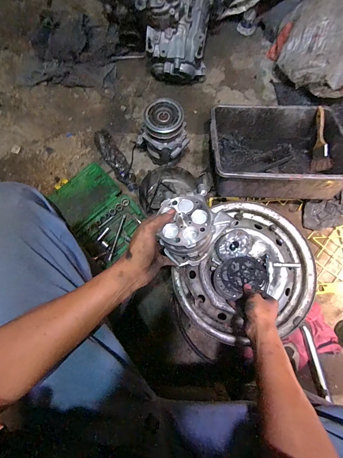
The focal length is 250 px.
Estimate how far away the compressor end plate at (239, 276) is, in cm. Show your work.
Opposite edges: (212, 278), (268, 278)
Real size ≈ 13.6 cm
Size in the image = 268 − 212 = 56 px
Distance from the camera = focal length × real size / size in the image = 250 × 13.6 / 56 = 60.7 cm
